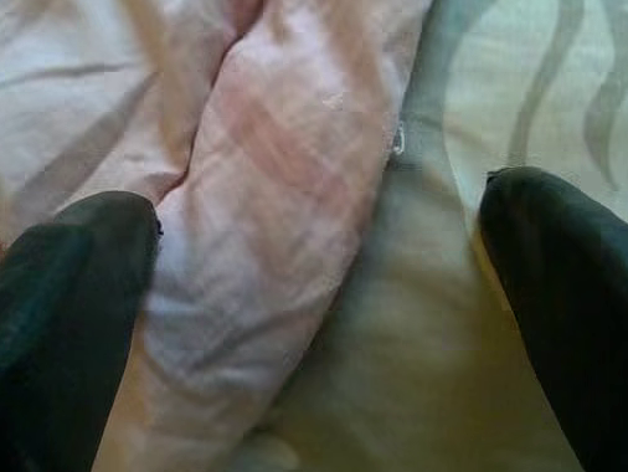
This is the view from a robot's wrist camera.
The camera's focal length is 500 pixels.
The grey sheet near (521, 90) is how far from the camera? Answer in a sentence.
The grey sheet near (521, 90) sits about 4.4 in away.
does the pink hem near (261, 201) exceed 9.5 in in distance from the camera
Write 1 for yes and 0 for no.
0
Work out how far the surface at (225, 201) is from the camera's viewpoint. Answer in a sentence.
That's 4.1 in.
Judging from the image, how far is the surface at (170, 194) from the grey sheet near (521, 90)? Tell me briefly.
Approximately 3.2 in.
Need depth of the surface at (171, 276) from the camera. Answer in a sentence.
The camera is 4.1 in from the surface at (171, 276).
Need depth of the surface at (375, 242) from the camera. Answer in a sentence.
It's 4.3 in away.
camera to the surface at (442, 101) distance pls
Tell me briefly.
Close to 4.4 in.
